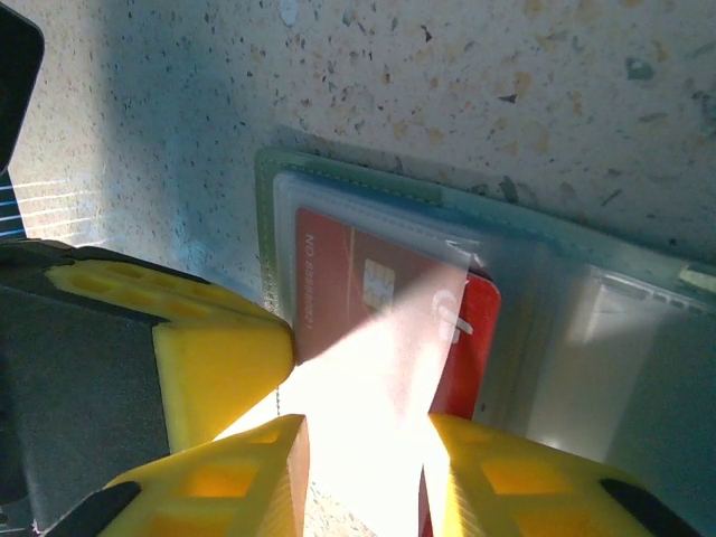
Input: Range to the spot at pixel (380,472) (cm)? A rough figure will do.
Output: Roughly 12 centimeters.
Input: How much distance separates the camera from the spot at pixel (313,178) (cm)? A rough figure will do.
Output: Estimated at 11 centimeters.
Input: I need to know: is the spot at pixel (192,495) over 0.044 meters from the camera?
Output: yes
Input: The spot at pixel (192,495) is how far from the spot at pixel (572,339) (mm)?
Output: Just about 68 millimeters.
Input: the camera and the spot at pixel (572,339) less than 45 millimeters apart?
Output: no
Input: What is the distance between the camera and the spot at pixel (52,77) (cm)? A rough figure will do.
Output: Approximately 26 centimeters.
